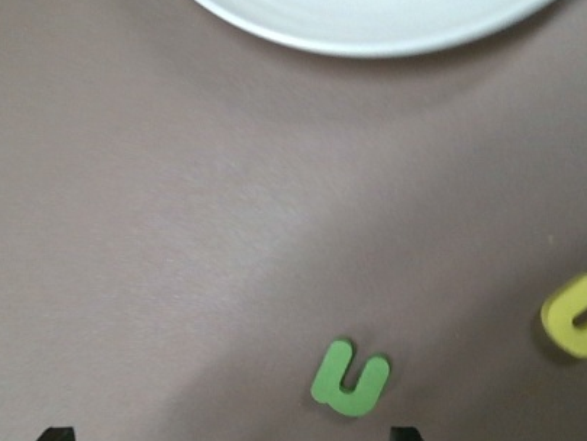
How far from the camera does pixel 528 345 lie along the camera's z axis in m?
0.202

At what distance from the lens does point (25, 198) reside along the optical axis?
0.222 metres

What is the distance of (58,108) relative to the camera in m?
0.221

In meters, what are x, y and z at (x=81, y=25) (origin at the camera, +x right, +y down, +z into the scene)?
(-0.085, -0.078, 0.221)

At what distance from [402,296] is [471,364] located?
34mm

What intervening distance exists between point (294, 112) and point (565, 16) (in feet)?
0.331

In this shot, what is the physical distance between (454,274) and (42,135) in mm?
169

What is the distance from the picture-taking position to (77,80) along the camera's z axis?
221 mm

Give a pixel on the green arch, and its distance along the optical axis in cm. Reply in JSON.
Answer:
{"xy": [335, 370], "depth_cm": 20.2}

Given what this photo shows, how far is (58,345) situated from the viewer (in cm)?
22.0

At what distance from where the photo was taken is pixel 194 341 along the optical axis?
0.702 feet

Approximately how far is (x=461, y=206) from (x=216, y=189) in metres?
0.091

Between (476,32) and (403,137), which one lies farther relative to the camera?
(403,137)

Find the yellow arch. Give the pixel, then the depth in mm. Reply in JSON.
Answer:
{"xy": [564, 319], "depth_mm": 194}

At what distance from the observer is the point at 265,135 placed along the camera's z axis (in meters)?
0.213

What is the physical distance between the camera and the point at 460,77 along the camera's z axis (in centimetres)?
20.6

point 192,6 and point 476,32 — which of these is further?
point 192,6

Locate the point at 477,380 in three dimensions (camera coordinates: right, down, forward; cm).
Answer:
(6.6, 5.8, 20.3)
